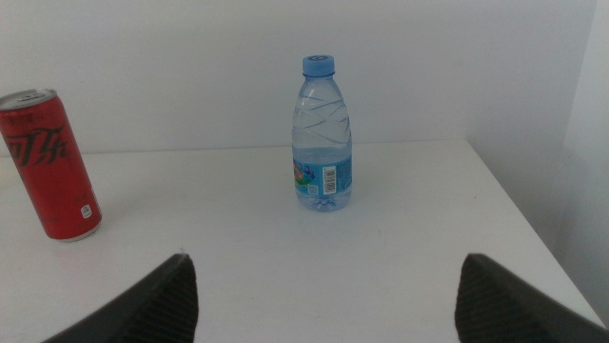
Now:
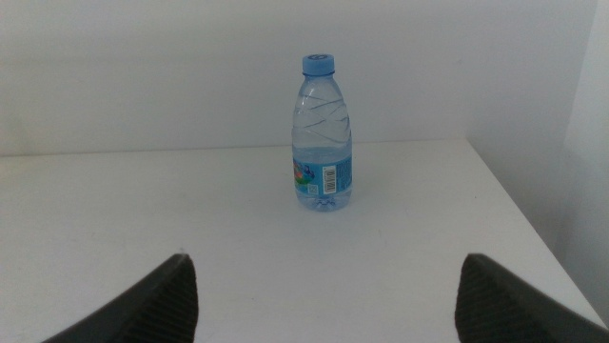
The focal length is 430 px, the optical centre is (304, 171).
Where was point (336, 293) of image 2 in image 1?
[336, 294]
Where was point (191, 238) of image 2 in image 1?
[191, 239]
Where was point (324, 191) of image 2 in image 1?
[325, 192]
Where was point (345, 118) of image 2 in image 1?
[345, 119]
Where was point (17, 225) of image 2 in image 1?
[17, 225]
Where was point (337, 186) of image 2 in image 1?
[337, 186]
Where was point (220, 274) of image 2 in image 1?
[220, 275]
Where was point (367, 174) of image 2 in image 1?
[367, 175]
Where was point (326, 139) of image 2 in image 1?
[326, 140]
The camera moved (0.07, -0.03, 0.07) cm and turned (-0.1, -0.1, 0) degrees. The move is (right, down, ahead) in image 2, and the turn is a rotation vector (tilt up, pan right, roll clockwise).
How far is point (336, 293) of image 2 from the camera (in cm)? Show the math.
In image 1: (336, 294)
Lens distortion: small
Corrected for the turn = (336, 294) rotated by (0.1, 0.1, 0) degrees = (337, 293)
Shift in x = 337 - 336 = 1 px, too small to triangulate
Depth: about 36.3 cm
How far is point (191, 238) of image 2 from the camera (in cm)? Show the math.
In image 1: (191, 239)
Lens distortion: small
Corrected for the turn = (191, 239) rotated by (0.1, 0.1, 0) degrees = (192, 238)
Shift in x = 192 - 191 = 1 px, too small to triangulate
Depth: about 44.6 cm
